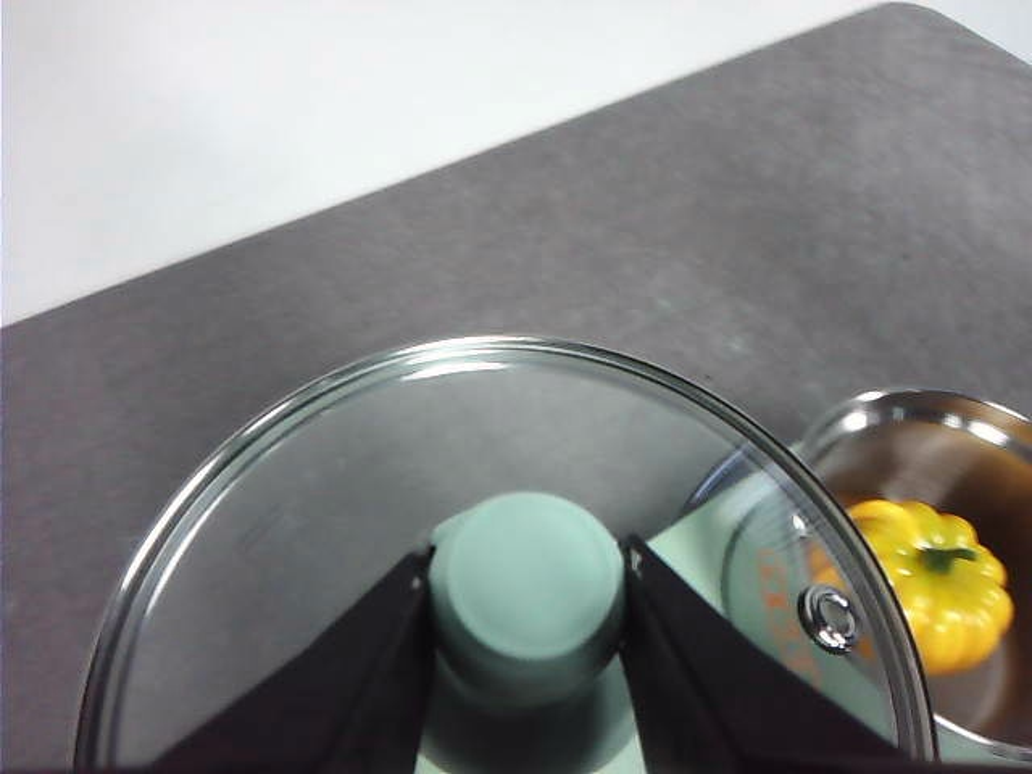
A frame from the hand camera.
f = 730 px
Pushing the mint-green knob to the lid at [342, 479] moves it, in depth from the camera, farther
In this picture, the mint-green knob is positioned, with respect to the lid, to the right.
